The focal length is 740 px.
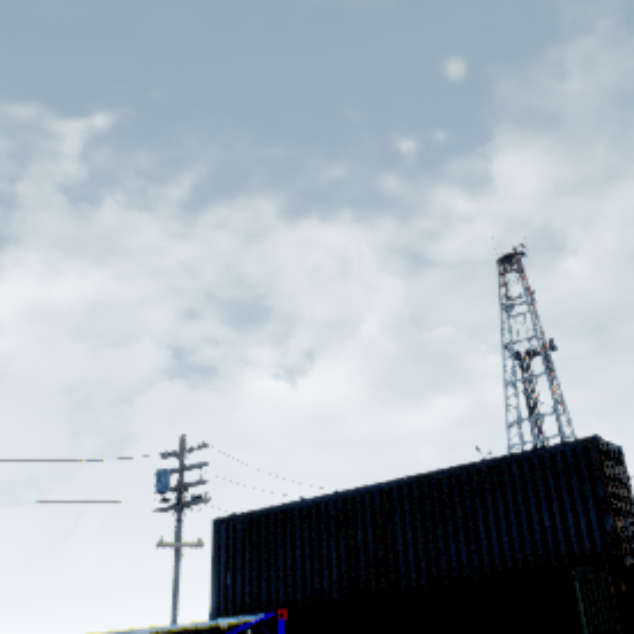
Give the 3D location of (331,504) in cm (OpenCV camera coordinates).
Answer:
(74, 539, 2210)

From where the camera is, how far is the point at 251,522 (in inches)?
929

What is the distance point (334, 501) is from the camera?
869 inches

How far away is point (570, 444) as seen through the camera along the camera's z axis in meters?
18.4

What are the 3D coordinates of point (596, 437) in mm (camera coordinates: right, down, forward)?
(7135, 3184, 17979)

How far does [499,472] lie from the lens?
19.4 m

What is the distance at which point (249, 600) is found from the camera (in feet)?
75.1

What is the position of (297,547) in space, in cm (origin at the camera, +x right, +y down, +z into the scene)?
(-20, 658, 2239)

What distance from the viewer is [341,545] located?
21575mm

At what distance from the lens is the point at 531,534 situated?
18.5 metres

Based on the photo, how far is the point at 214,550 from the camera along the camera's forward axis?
2403 cm

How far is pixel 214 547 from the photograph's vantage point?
2405 cm
